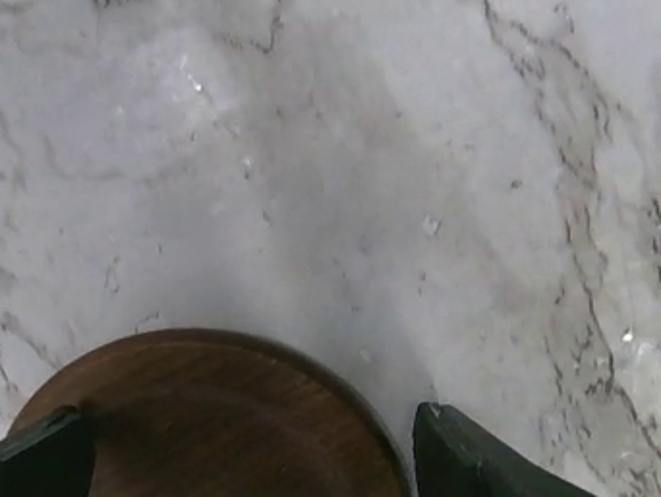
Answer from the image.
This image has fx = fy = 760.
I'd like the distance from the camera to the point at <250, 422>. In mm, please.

It's 145 millimeters away.

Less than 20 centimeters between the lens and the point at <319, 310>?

Yes.

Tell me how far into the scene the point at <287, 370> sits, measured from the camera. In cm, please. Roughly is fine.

Close to 14 centimeters.

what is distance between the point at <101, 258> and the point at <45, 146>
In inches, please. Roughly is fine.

About 1 inch.

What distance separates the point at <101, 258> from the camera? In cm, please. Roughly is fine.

Depth: 15 centimeters.

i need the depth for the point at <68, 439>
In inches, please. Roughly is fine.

Maybe 5 inches.

